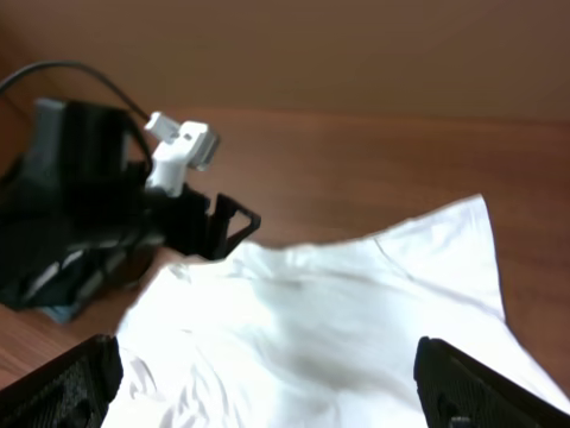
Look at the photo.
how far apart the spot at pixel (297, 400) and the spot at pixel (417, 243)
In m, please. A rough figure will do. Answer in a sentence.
Going straight from the spot at pixel (297, 400) to the spot at pixel (417, 243) covers 0.27 meters.

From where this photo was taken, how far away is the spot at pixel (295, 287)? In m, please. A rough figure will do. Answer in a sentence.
The depth at the spot at pixel (295, 287) is 0.56 meters.

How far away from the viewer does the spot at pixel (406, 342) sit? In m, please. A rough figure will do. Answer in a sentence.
From where the picture was taken, the spot at pixel (406, 342) is about 0.49 meters away.

